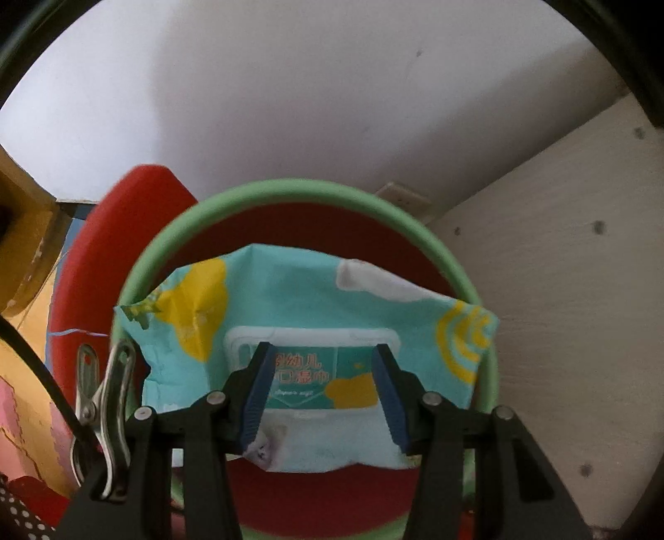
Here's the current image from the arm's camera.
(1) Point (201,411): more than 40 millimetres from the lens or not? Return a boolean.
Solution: True
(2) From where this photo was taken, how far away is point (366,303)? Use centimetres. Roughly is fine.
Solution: About 10 centimetres.
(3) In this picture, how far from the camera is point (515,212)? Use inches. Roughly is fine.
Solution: About 8 inches.
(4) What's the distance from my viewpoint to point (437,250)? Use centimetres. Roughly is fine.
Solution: About 15 centimetres.
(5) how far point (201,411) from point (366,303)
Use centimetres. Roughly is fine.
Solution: About 8 centimetres.
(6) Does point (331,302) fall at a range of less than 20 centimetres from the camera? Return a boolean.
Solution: True
